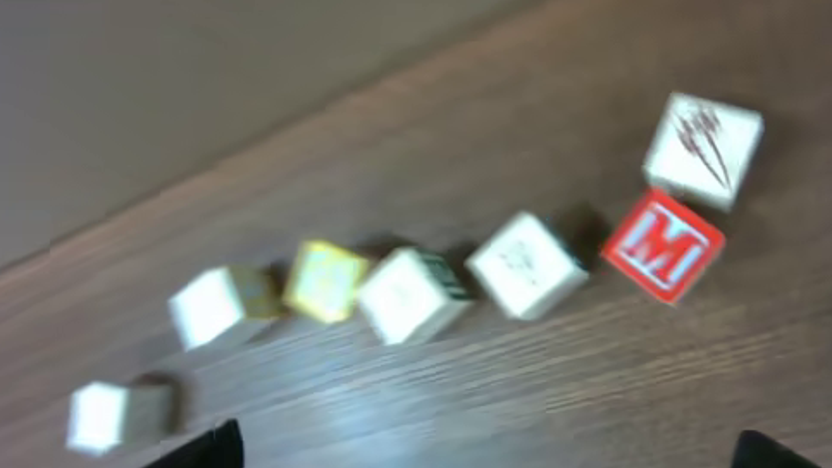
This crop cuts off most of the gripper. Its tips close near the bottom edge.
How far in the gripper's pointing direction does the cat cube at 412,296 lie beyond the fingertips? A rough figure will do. Around 0.12m.
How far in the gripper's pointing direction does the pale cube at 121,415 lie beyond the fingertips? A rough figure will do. Around 0.14m.
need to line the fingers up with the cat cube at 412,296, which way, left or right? Left.
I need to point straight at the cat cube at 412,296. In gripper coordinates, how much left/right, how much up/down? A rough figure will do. Left 0.03m / down 0.04m.
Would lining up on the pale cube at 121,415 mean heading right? No.
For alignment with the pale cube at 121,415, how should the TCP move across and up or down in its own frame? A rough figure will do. Left 0.18m / down 0.12m.
